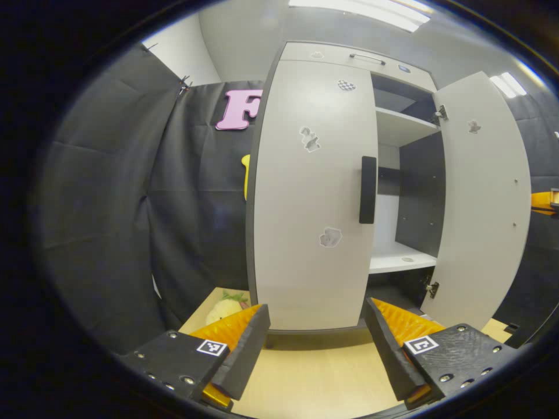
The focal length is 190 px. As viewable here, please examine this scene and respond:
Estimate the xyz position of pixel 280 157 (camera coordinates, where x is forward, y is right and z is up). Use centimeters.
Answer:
(35.7, -0.1, 11.7)

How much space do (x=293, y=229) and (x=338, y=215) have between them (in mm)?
94

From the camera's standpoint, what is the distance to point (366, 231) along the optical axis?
352 millimetres

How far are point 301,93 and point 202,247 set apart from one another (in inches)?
33.19

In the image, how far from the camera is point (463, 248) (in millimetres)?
274

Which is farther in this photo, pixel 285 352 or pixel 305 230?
pixel 285 352

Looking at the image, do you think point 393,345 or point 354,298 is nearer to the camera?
point 393,345

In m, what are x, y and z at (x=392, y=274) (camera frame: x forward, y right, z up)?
(0.619, 0.455, -0.309)

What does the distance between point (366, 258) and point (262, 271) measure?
227 mm

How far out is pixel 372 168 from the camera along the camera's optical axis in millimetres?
314

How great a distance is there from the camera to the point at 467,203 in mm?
273

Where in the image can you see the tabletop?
[315, 378]

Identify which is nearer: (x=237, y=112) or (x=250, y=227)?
(x=250, y=227)

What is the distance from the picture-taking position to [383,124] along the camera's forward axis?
434mm

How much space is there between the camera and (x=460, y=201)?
0.982 feet

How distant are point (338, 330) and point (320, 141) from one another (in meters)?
0.535

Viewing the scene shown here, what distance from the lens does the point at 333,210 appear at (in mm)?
356

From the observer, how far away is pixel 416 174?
0.506m
